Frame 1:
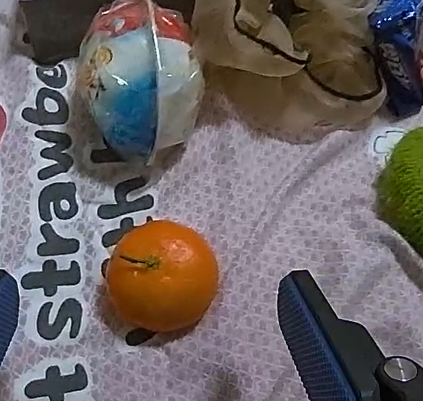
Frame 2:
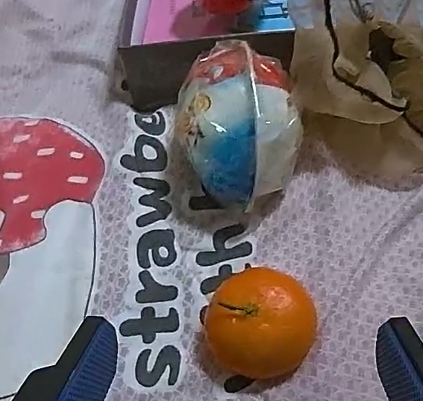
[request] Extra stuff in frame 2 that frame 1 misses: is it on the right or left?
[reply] Left.
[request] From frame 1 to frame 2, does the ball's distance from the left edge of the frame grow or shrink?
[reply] Grow.
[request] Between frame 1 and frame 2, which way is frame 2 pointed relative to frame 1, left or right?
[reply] Left.
